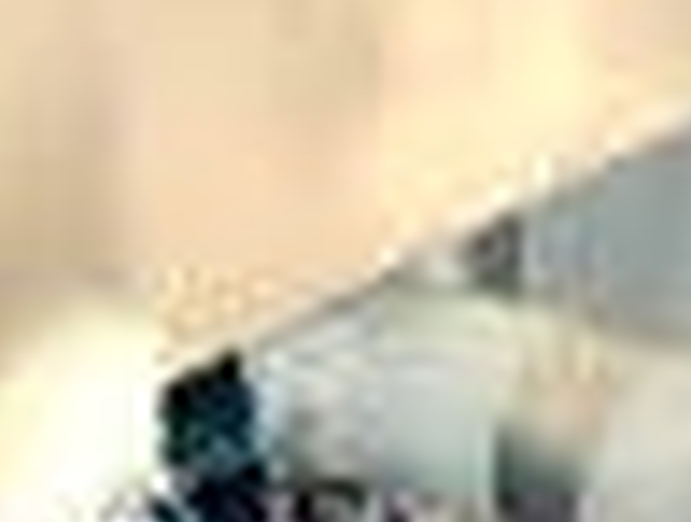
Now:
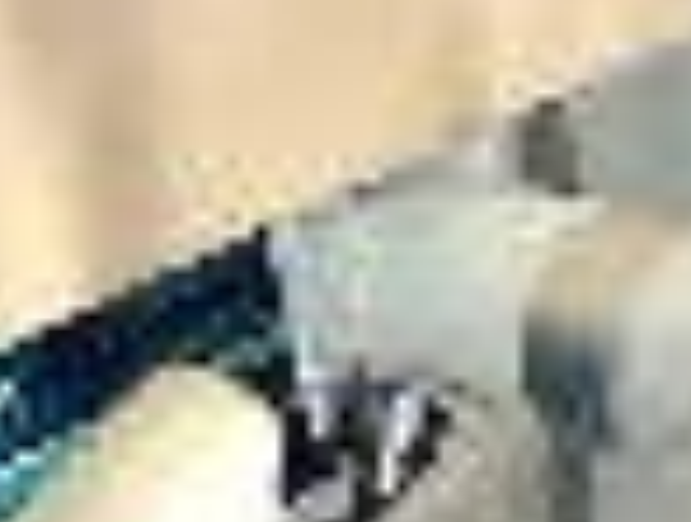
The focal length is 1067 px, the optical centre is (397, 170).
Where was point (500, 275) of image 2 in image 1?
[471, 396]
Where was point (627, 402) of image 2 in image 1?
[591, 521]
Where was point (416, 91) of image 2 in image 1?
[381, 201]
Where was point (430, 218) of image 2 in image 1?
[398, 331]
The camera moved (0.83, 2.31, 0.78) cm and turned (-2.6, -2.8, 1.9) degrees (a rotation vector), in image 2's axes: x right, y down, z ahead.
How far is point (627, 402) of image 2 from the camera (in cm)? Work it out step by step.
Same point in image 1: (591, 521)
Lens distortion: too large to triangulate
Estimated depth ≈ 35.8 cm
